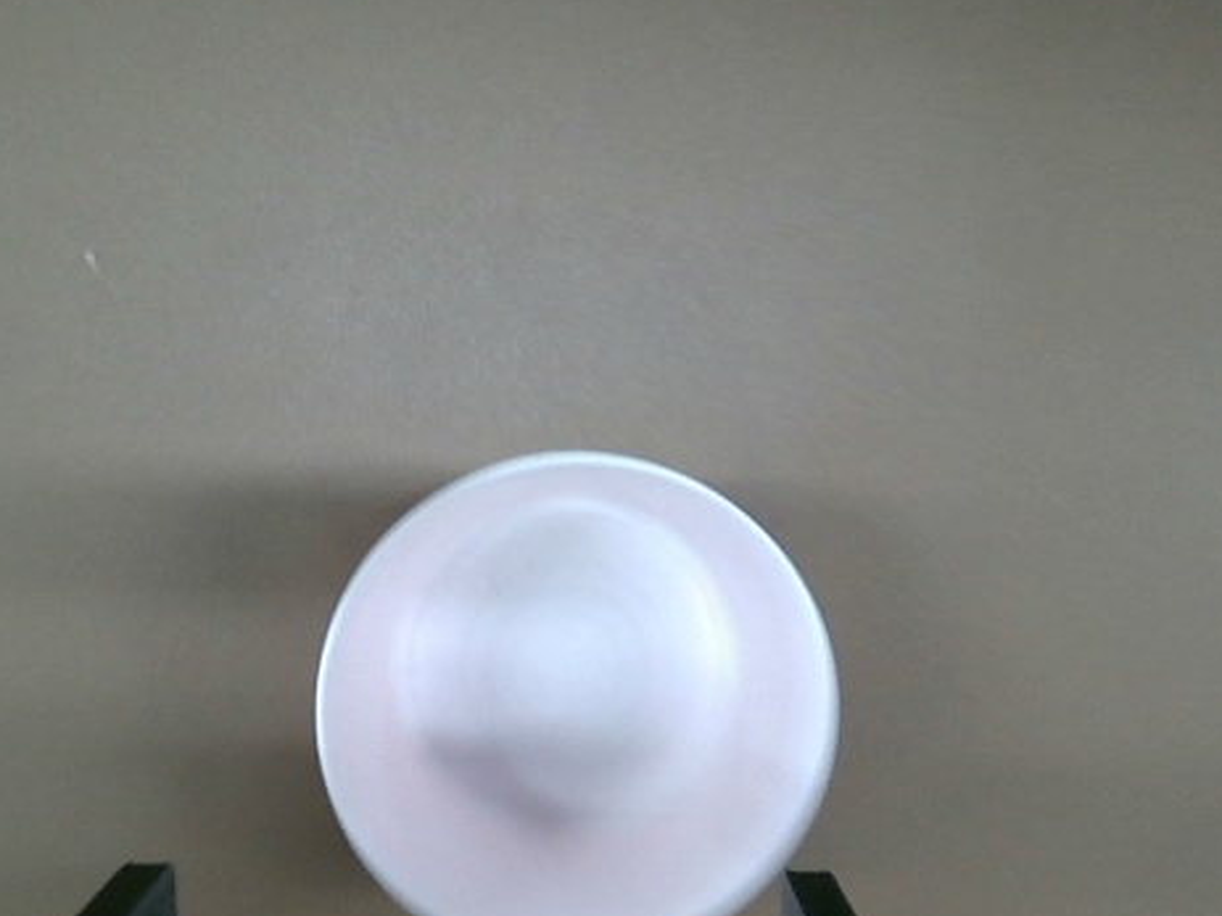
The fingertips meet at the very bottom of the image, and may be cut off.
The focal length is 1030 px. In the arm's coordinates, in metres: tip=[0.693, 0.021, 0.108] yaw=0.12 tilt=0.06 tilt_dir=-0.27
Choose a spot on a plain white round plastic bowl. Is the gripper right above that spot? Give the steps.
Plain white round plastic bowl: at (576, 690)
Spot straight below the gripper: (487, 692)
Offset right in the picture ≈ 0.024 m
Offset up in the picture ≈ 0.000 m
Picture right, in the arm's axes = (cos(yaw), sin(yaw)) = (cos(0.12), sin(0.12)) = (0.993, 0.120)
Picture up, in the arm's axes = (-sin(yaw), cos(yaw)) = (-0.120, 0.993)
Move = offset right × picture right + offset up × picture up = 0.024 × (0.993, 0.120) + 0.000 × (-0.120, 0.993) = (0.024, 0.003) m
New position = tip + move = (0.693, 0.021) + (0.024, 0.003) = (0.717, 0.024) m
Distance to move = √(0.024² + 0.003²) = 0.024 m
Lined up (within 0.02 m)? 0.024 ≥ 0.02, so no
